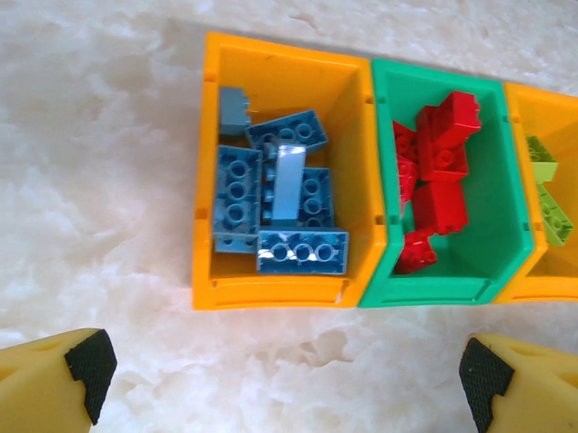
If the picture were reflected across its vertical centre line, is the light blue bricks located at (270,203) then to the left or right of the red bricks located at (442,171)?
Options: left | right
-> right
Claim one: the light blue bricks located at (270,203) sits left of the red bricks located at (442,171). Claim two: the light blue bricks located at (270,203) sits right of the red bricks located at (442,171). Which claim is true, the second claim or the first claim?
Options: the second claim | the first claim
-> the first claim
